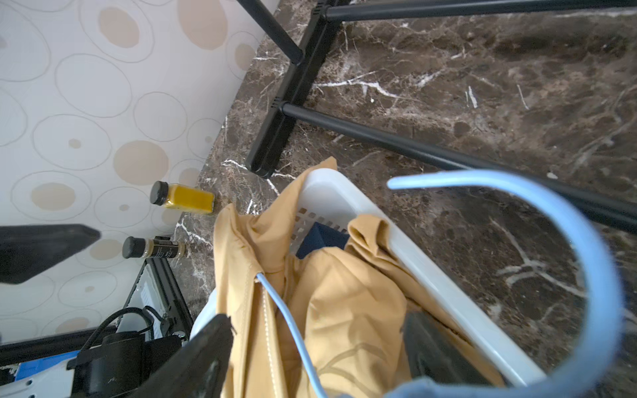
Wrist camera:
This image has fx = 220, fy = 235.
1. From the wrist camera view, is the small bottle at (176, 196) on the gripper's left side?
Yes
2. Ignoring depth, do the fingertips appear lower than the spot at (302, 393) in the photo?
No
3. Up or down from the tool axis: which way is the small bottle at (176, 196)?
Down
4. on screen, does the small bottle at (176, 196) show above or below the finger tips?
Above
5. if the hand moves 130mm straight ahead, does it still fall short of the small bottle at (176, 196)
Yes
